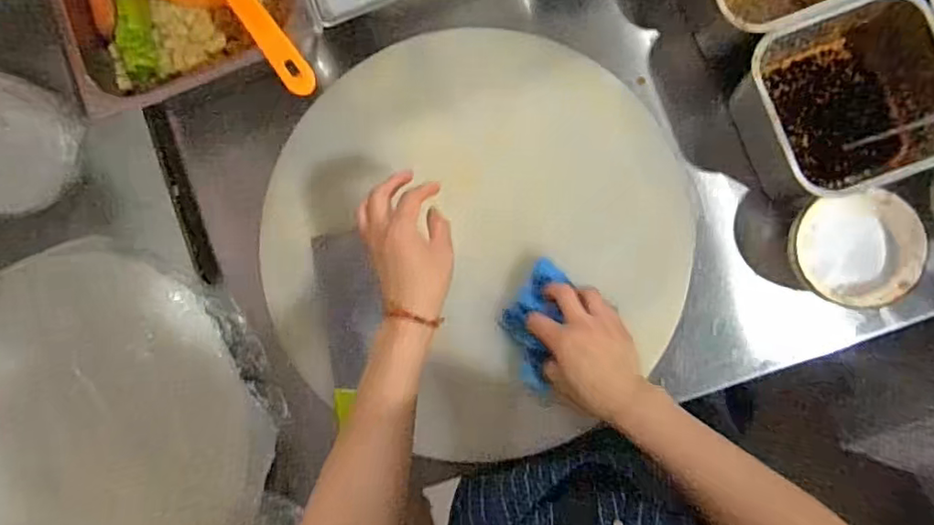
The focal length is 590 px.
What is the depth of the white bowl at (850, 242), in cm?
57.1
